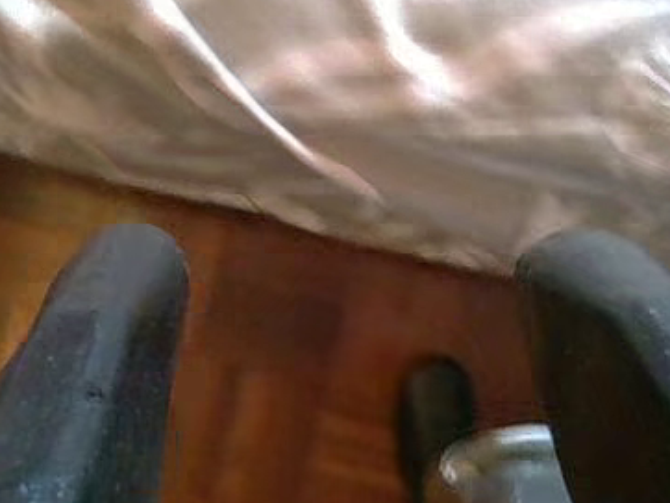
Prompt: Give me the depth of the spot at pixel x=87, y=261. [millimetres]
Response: The depth is 87 millimetres.

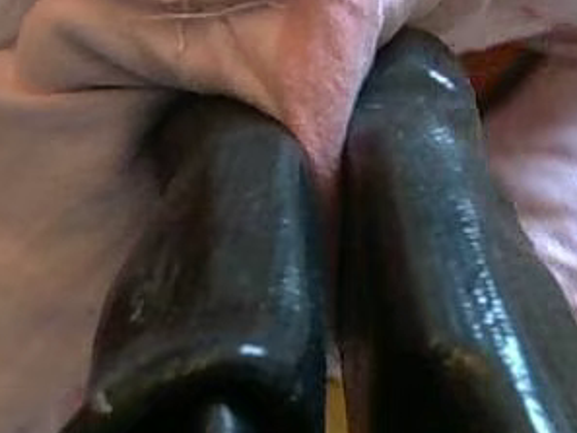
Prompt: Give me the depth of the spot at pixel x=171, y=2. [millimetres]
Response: The depth is 80 millimetres.

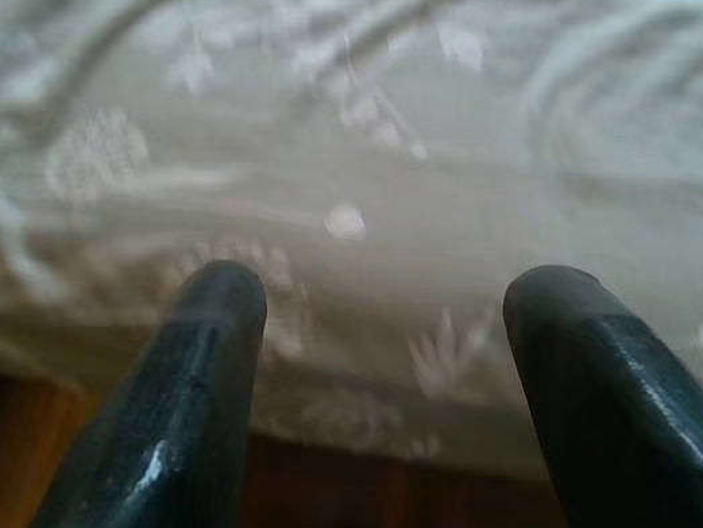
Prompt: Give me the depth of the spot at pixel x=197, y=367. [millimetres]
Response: The depth is 65 millimetres.

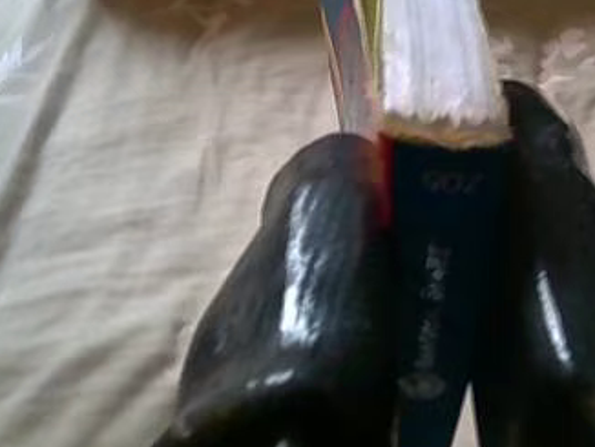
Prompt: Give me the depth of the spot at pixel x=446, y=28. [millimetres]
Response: The depth is 72 millimetres.

